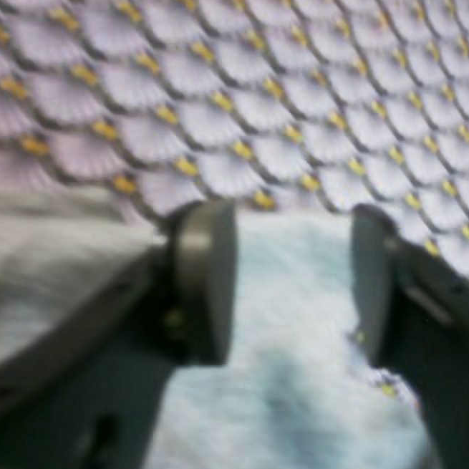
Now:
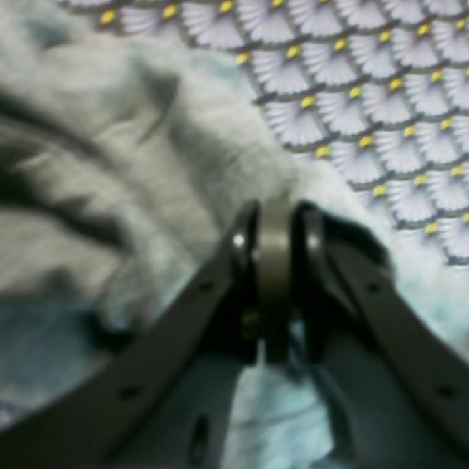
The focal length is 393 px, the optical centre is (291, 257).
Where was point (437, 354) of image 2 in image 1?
on the gripper
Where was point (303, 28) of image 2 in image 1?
[190, 142]
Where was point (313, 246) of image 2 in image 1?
moved
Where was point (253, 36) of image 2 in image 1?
[131, 160]
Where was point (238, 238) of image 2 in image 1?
moved
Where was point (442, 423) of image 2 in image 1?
on the gripper
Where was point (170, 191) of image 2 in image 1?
hidden
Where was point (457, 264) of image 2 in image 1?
hidden
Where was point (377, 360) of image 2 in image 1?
on the gripper
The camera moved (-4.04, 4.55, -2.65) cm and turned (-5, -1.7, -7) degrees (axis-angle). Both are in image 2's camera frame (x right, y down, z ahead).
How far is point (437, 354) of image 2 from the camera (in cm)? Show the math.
Match in image 1: it moves with the camera, so can't triangulate
Depth ≈ 6.5 cm
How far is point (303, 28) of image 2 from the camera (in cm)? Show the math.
Match in image 1: (190, 142)
Lens distortion: small
Without the rotation = (190, 142) rotated by (5, 1.7, 7) degrees = (217, 94)
Shift in x = 217 - 303 = -86 px
Pixels from centre = 217 - 291 = -74 px
Depth = (focal length * move right - pixels from centre * move ahead) / shift = (393 * (-4.04) - (-74) * (-2.65)) / (-86) = (-1587.72 - 196.1) / (-86) = -1783.82 / (-86) = 20.7 cm
